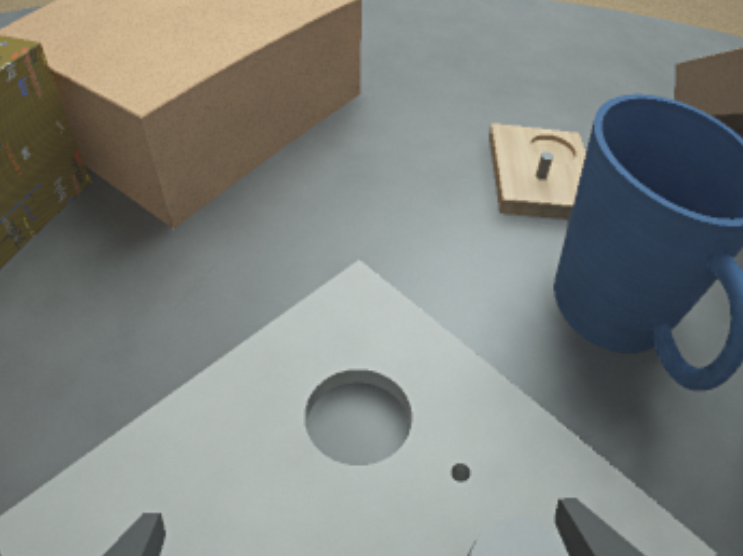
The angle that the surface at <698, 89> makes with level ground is 90°.
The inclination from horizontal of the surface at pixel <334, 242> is 0°.
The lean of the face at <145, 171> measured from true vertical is 1°.
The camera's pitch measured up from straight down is 39°.
